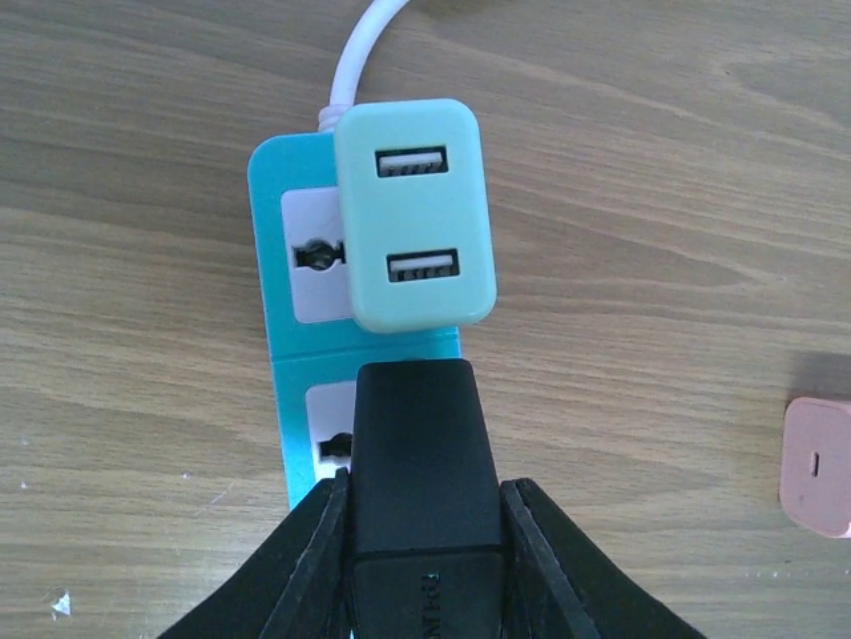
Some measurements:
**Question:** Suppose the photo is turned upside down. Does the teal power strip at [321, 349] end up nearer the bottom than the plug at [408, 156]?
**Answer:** no

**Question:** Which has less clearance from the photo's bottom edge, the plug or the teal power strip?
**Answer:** the teal power strip

